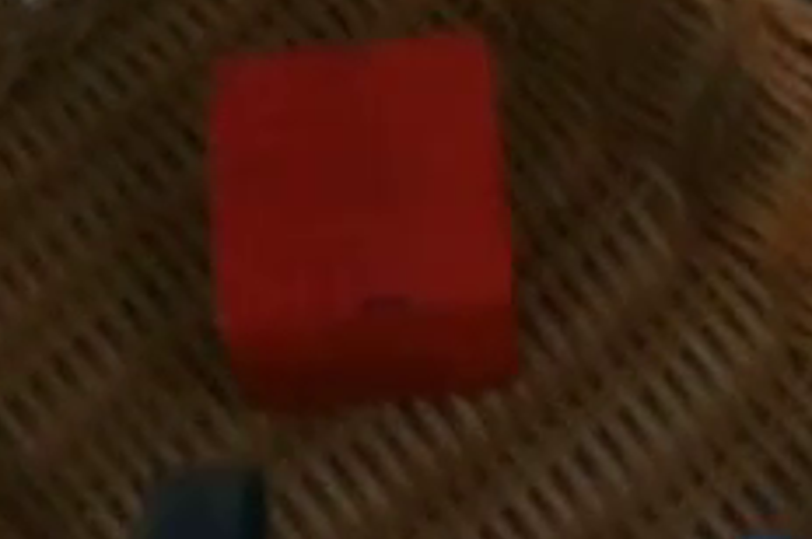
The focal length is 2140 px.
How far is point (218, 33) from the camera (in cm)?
42.7
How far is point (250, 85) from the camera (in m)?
0.36
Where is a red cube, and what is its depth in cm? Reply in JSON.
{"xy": [365, 281], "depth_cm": 34.6}
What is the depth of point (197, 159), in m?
0.42
